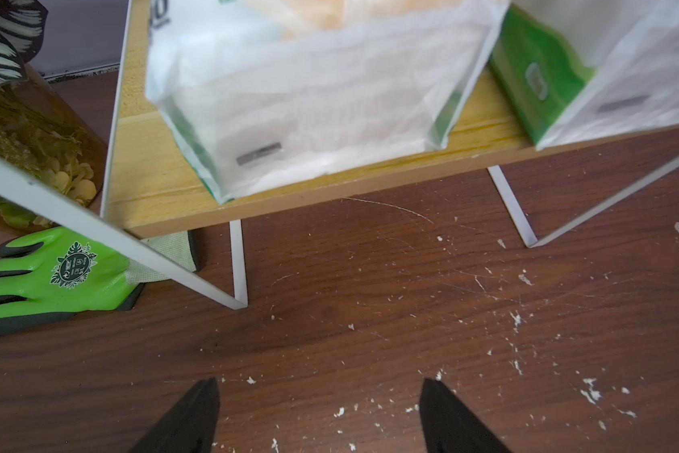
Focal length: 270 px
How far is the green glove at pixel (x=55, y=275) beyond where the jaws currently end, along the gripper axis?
14.9 centimetres
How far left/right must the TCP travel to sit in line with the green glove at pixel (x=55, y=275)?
24.4 centimetres to the left
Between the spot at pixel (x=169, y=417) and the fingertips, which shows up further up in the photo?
the fingertips
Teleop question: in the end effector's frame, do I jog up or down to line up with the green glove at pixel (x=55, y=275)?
down
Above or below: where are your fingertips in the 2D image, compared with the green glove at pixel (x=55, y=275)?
below
